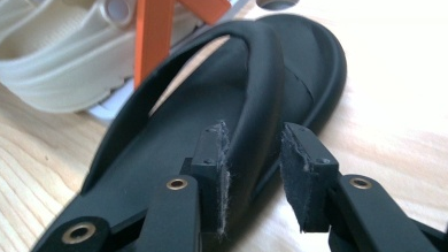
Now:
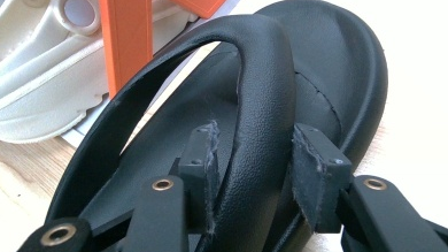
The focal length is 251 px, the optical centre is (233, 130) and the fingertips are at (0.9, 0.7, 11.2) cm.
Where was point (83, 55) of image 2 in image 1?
[116, 43]
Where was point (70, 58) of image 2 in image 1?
[107, 44]
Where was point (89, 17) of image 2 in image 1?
[123, 14]
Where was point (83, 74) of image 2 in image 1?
[114, 58]
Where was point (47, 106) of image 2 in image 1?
[82, 82]
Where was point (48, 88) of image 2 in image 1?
[86, 66]
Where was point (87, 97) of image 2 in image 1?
[114, 77]
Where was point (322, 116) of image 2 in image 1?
[300, 95]
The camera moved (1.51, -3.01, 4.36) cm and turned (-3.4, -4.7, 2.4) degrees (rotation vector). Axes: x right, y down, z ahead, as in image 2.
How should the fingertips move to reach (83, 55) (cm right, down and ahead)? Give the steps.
In image 1: (116, 43)
Lens distortion: small
With the camera's turn undone = (116, 43) rotated by (3.4, 4.7, -2.4) degrees = (134, 34)
Parallax in x = 134 - 83 = 51 px
Pixels from centre = 134 - 233 = -99 px
Depth = (focal length * move right - pixels from centre * move ahead) / parallax = (251 * 1.51 - (-99) * 4.36) / 51 = (379.01 - (-431.64)) / 51 = 810.65 / 51 = 15.9 cm
Right of the camera = (x - centre x) * depth / focal length = (83 - 233) * 15.9 / 251 = -9.5 cm
Down from the camera = (y - centre y) * depth / focal length = (55 - 130) * 15.9 / 251 = -4.8 cm
Offset = (right, down, depth) - fingertips = (-9.5, -4.8, 15.9) - (0.9, 0.7, 11.2) = (-10.4, -5.5, 4.7) cm
Would closing now pinch that exact spot? no
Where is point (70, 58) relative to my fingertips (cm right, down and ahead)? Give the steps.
In image 1: (107, 44)
Lens distortion: small
With the camera's turn undone = (107, 44) rotated by (3.4, 4.7, -2.4) degrees = (126, 35)
Parallax in x = 126 - 70 = 56 px
Pixels from centre = 126 - 233 = -107 px
Depth = (focal length * move right - pixels from centre * move ahead) / parallax = (251 * 1.51 - (-107) * 4.36) / 56 = (379.01 - (-466.52)) / 56 = 845.53 / 56 = 15.1 cm
Right of the camera = (x - centre x) * depth / focal length = (70 - 233) * 15.1 / 251 = -9.8 cm
Down from the camera = (y - centre y) * depth / focal length = (58 - 130) * 15.1 / 251 = -4.3 cm
Offset = (right, down, depth) - fingertips = (-9.8, -4.3, 15.1) - (0.9, 0.7, 11.2) = (-10.7, -5.0, 3.9) cm
Would closing now pinch that exact spot? no
